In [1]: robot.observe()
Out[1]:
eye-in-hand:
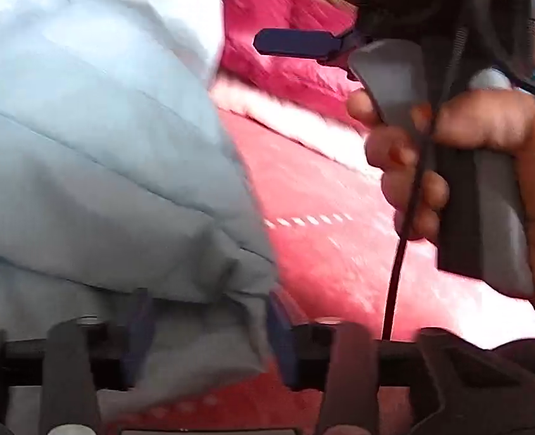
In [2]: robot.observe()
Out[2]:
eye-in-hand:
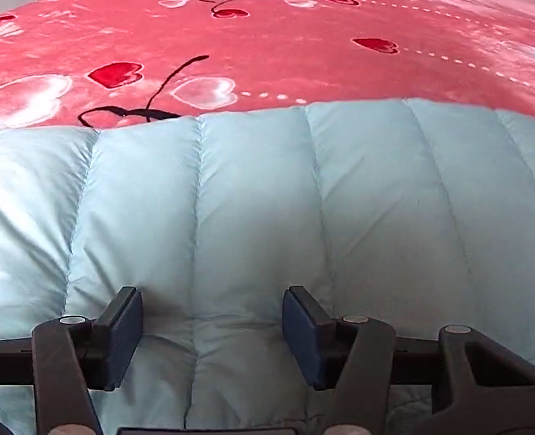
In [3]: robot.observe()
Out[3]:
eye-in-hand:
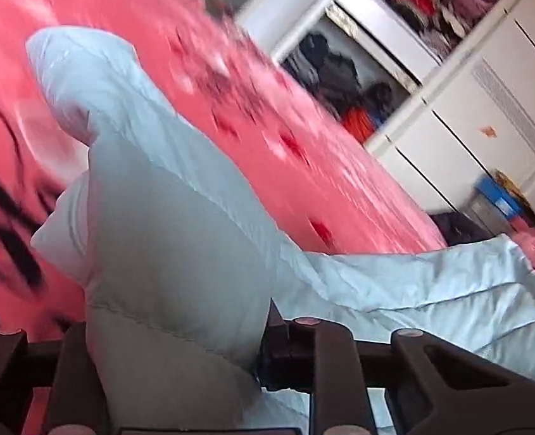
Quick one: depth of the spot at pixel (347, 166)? Close to 44.5 inches.
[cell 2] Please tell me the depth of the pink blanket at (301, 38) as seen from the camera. It's roughly 19.1 inches from the lens.
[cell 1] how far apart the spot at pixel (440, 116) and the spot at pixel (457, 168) It's about 0.9 inches.
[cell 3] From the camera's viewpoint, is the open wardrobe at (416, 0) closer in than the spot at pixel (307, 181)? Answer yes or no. No.
